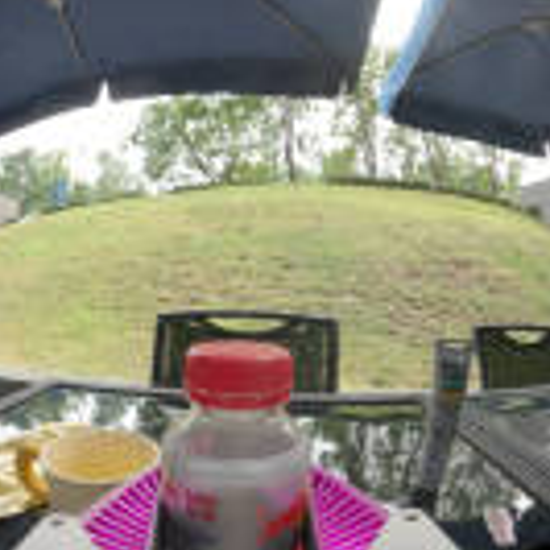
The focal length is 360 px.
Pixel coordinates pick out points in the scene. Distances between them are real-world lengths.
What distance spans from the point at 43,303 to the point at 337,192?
151.60 inches

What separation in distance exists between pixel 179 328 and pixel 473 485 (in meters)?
0.808

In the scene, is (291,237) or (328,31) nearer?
(328,31)

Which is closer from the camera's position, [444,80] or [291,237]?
[444,80]

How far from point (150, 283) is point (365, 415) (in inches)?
129.98

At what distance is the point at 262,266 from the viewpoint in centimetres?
376.6

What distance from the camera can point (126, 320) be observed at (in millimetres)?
3126

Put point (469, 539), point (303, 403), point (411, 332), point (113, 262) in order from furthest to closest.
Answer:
1. point (113, 262)
2. point (411, 332)
3. point (303, 403)
4. point (469, 539)

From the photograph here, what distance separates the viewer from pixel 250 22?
138.0 centimetres

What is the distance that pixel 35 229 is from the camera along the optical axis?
4240mm

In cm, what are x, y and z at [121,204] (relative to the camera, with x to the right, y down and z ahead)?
(-204.4, -101.2, 458.1)

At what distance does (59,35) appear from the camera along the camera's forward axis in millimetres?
1251

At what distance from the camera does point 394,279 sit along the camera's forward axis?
12.040ft

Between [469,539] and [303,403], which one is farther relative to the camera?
[303,403]

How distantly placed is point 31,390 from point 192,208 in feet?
13.443

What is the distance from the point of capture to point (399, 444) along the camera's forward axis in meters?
0.453

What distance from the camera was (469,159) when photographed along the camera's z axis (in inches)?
162.05

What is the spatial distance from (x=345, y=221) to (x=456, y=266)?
1454 mm

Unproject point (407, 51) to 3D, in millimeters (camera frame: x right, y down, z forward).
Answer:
(601, -974, 1246)

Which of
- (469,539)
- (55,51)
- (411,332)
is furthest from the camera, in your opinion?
(411,332)

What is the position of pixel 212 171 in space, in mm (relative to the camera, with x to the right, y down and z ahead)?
(-743, -1319, 4400)

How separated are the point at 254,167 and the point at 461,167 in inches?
107.05

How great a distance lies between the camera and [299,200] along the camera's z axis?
4.612 metres
